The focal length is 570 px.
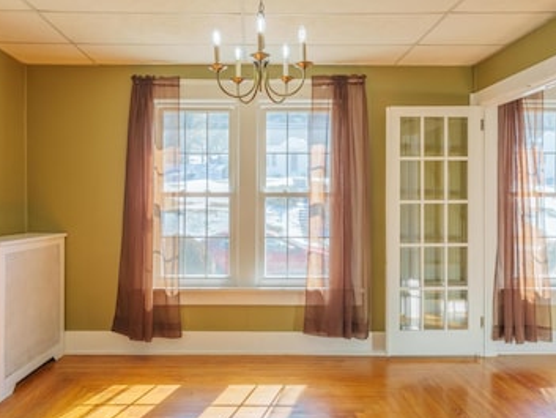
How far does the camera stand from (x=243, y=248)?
5.17 metres

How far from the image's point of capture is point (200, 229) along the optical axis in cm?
516

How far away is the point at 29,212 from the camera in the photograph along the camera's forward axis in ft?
16.7

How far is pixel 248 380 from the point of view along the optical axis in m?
4.34

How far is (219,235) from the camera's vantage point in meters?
5.17

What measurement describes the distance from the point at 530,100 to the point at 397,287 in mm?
2121

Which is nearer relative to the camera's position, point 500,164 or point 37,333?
point 37,333

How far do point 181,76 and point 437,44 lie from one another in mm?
2152

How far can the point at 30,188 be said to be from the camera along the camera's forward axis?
5094mm

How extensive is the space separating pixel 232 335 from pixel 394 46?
2794 mm

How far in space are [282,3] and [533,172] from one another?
2982 mm

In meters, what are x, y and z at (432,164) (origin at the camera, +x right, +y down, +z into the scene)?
(1.36, -0.38, 5.18)

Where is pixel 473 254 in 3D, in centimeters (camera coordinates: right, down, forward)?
(171, 41, 509)

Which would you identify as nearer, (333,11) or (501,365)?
(333,11)

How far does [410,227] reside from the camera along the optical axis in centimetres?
514

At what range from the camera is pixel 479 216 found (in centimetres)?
512

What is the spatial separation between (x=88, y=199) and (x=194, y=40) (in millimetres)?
1759

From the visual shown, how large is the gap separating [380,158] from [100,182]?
8.30 feet

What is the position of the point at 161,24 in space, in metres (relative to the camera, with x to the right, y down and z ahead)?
(-0.81, -1.26, 4.00)

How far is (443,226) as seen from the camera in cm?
516
